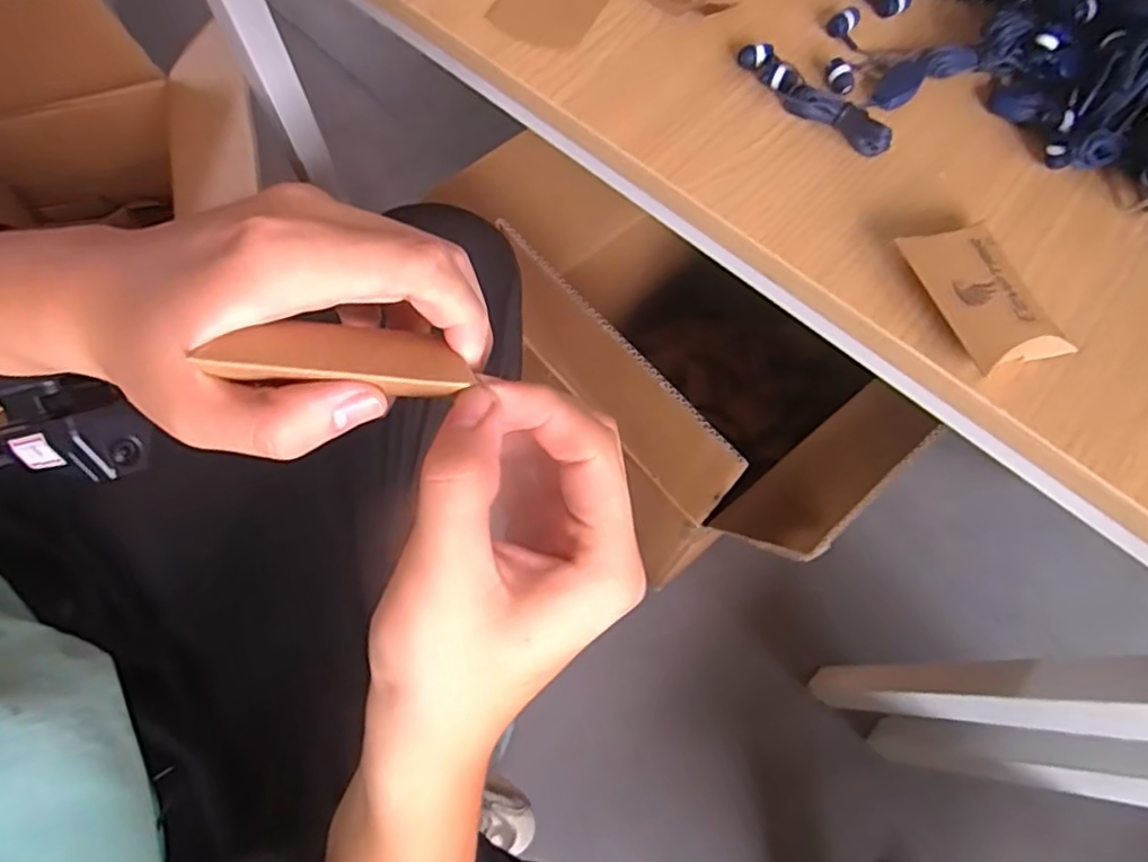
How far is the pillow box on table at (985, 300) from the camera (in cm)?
31.0
